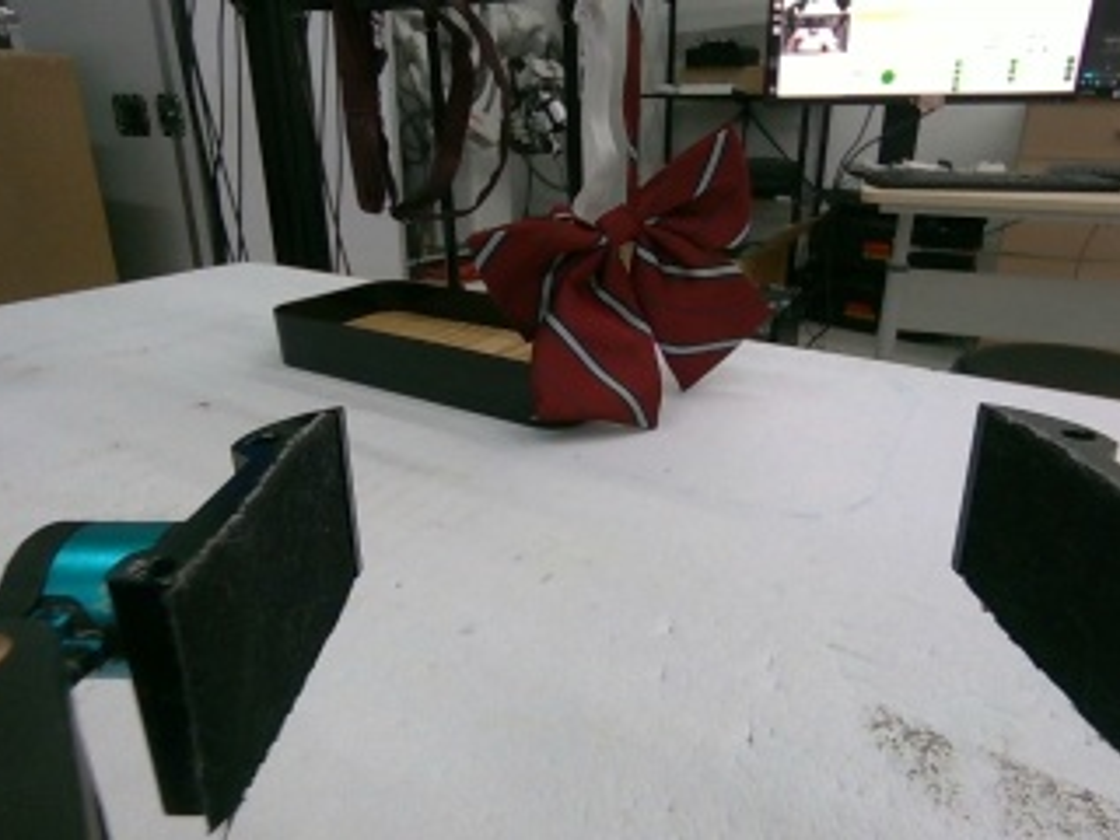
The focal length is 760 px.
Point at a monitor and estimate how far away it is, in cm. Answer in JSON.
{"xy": [862, 50], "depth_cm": 154.5}
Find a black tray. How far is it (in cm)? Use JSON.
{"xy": [456, 376], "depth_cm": 35.7}
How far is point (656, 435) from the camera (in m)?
0.335
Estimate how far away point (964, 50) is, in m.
1.494
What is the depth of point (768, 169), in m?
2.894
